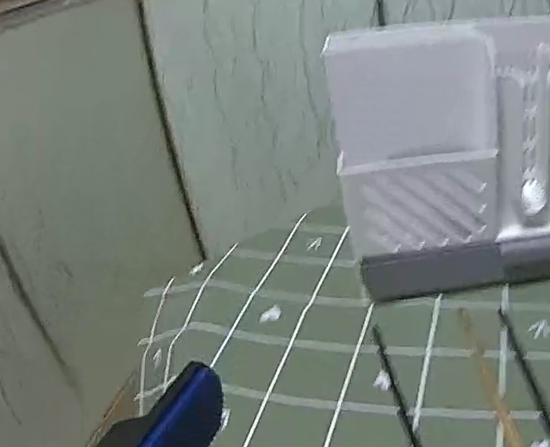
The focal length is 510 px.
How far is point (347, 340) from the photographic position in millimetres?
343

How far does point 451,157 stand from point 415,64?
6.4cm

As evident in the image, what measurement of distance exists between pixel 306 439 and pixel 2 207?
0.576 metres

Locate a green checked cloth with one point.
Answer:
(296,380)

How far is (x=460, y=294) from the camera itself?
354 mm

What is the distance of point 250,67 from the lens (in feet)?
2.829

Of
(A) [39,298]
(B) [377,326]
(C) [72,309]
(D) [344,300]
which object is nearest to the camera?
(B) [377,326]

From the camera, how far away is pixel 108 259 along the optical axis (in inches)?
34.24

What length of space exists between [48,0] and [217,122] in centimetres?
39.6

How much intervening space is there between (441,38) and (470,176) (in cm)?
9.3

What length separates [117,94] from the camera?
869 mm

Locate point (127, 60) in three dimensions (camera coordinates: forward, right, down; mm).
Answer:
(882, -286, -291)

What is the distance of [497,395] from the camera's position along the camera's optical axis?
0.875ft

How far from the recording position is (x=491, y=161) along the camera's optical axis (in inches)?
11.97

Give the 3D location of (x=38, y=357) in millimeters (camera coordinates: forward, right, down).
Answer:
(706, -375, 194)

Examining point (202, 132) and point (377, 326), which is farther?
point (202, 132)

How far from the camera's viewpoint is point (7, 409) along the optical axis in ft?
2.091

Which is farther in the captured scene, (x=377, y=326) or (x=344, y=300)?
(x=344, y=300)

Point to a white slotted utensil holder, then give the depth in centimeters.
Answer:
(494,150), 30.2 centimeters
